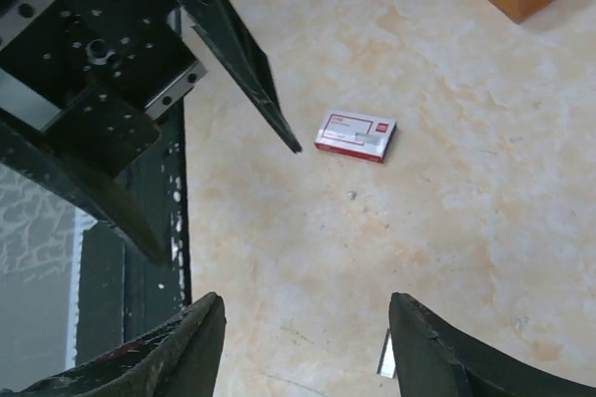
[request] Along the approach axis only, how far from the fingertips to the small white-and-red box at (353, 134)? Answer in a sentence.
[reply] For the fingertips to be even with the small white-and-red box at (353, 134), the arm must advance 10.0 inches.
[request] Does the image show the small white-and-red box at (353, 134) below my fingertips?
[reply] No.
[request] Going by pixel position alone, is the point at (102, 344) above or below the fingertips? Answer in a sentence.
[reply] In the photo, the point at (102, 344) is below the fingertips.
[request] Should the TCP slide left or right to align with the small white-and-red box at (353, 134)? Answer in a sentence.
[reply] Compared with the jaws, the small white-and-red box at (353, 134) is off to the right.
